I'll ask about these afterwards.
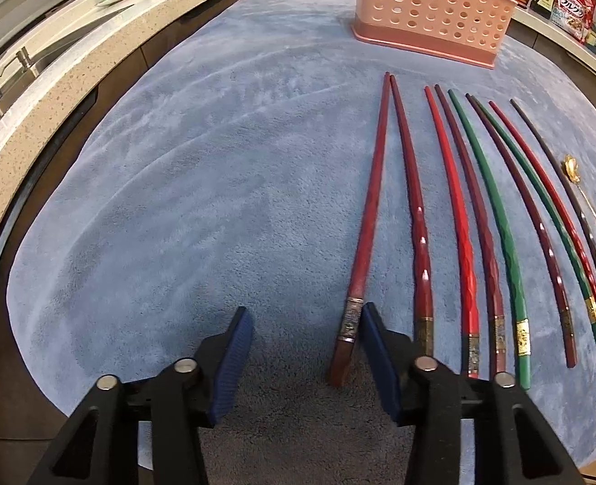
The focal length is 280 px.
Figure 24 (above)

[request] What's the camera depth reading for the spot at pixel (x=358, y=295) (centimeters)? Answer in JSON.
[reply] {"value_cm": 12.5}
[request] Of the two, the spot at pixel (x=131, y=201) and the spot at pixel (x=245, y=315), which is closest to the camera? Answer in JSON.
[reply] {"value": "spot at pixel (x=245, y=315)"}
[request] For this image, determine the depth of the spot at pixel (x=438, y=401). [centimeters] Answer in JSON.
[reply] {"value_cm": 5.6}
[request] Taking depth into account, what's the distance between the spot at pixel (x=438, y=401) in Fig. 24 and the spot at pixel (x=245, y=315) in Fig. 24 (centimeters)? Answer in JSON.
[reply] {"value_cm": 8.0}
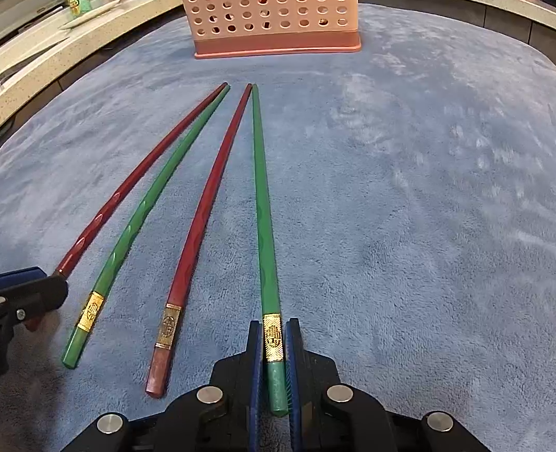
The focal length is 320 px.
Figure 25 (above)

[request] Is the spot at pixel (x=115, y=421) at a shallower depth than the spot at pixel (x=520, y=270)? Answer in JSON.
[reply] {"value": true}
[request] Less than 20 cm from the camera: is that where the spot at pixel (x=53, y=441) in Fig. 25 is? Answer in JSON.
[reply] {"value": true}
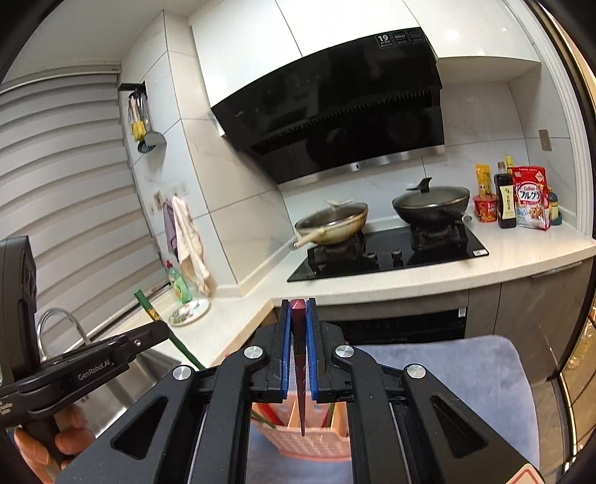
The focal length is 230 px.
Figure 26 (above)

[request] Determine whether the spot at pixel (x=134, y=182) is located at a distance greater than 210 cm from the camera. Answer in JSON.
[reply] {"value": false}
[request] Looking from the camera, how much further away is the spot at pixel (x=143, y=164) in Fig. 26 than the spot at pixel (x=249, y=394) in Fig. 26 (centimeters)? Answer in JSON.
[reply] {"value_cm": 79.9}
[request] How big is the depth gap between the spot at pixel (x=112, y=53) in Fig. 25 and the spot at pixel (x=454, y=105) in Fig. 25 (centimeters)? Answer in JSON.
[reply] {"value_cm": 27.2}
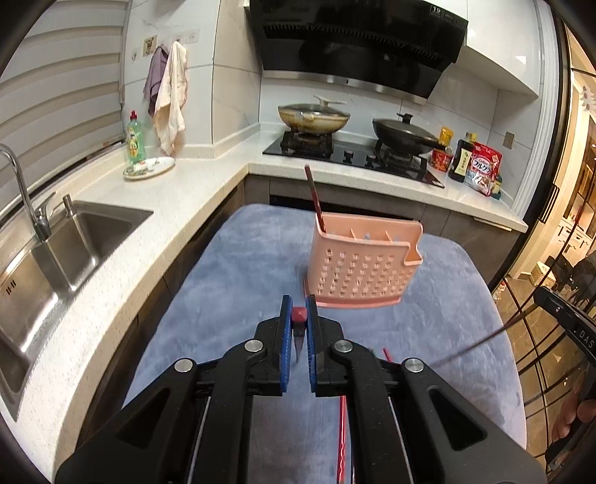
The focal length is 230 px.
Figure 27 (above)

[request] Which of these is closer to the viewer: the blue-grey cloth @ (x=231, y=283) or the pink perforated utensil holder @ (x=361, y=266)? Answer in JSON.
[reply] {"value": "pink perforated utensil holder"}
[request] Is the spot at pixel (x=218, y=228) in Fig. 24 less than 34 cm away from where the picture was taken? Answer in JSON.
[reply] {"value": true}
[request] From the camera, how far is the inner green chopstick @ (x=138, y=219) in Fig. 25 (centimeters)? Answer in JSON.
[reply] {"value_cm": 17.0}
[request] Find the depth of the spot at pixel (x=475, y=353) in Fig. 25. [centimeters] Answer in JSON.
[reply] {"value_cm": 10.5}
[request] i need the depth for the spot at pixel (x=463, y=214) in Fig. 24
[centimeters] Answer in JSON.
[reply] {"value_cm": 13.8}
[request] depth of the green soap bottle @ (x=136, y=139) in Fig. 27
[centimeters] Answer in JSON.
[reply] {"value_cm": 67.9}
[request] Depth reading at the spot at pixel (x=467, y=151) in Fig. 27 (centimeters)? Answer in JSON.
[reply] {"value_cm": 84.0}
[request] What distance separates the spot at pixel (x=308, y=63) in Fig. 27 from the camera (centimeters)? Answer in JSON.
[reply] {"value_cm": 87.6}
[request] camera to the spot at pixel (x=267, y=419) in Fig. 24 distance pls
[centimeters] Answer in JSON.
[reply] {"value_cm": 10.2}
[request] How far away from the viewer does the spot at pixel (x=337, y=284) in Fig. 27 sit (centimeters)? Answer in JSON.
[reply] {"value_cm": 35.1}
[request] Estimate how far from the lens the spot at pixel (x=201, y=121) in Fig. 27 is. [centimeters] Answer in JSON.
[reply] {"value_cm": 67.6}
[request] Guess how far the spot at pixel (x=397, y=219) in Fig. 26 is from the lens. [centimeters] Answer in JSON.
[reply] {"value_cm": 108.6}
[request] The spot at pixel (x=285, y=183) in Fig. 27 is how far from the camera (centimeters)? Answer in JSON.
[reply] {"value_cm": 79.0}
